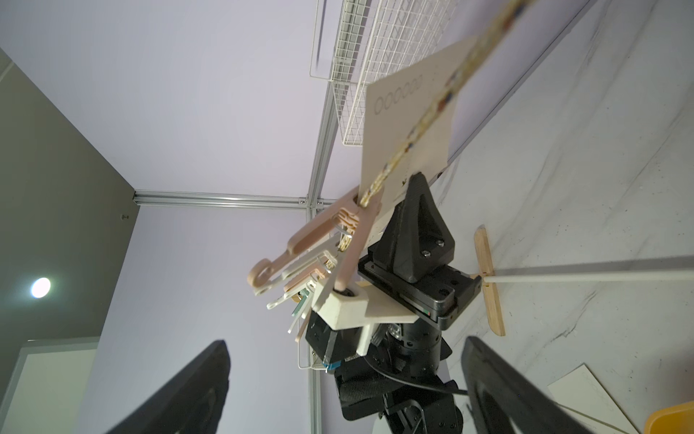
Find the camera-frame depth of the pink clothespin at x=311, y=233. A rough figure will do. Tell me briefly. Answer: Estimated at 13 centimeters.
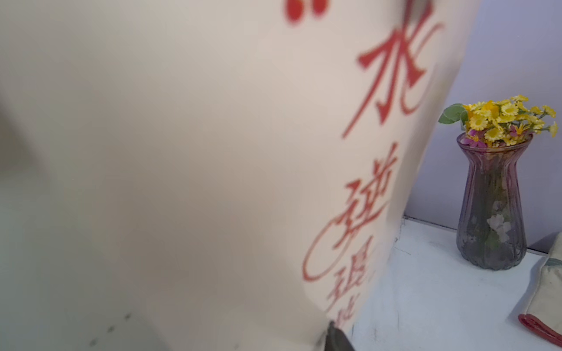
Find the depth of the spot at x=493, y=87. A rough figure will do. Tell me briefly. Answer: Estimated at 52 centimeters.
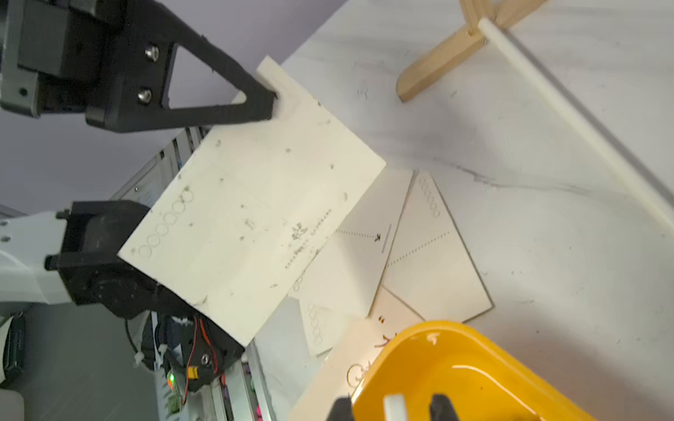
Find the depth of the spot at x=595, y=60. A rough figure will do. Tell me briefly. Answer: Estimated at 30 centimeters.
